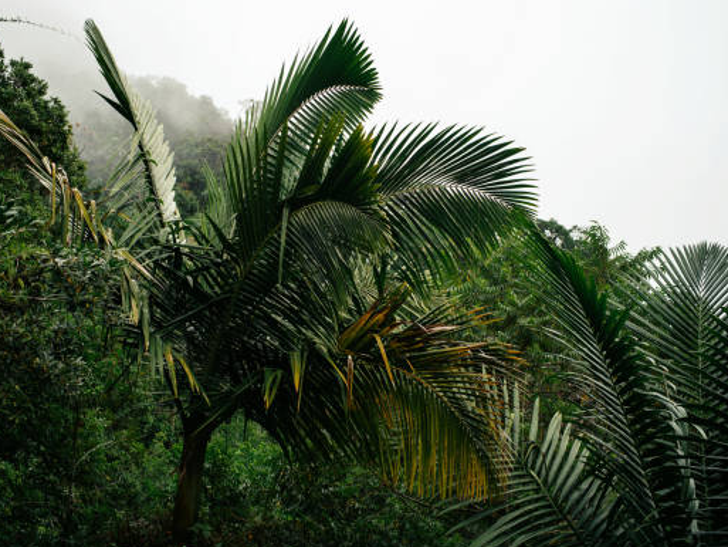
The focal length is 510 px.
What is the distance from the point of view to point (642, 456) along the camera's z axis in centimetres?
240

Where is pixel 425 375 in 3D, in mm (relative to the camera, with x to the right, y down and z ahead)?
(307, 514, 2547)

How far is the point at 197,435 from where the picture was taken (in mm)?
2909

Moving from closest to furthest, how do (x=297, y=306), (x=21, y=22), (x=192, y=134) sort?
1. (x=297, y=306)
2. (x=21, y=22)
3. (x=192, y=134)

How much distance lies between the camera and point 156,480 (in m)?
5.10

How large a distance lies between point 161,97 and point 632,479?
62.9 metres

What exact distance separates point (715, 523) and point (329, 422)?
188 centimetres

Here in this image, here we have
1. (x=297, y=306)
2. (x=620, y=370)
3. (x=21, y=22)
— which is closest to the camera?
(x=620, y=370)

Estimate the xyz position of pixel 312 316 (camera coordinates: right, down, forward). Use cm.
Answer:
(-29, 24, 283)

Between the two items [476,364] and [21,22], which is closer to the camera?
[476,364]

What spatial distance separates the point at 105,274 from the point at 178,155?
3260cm

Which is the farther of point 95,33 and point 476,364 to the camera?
point 95,33

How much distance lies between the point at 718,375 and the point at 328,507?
11.7 ft

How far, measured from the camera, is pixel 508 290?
801 cm

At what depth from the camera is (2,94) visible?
842 cm

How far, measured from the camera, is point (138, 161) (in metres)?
3.45

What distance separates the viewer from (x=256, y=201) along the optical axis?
269cm

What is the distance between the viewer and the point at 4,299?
8.36ft

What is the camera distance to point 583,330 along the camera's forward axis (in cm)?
249

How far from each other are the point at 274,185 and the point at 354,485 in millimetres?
3500

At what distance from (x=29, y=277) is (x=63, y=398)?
142cm

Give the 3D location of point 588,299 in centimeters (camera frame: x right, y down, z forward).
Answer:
(106, 12, 241)
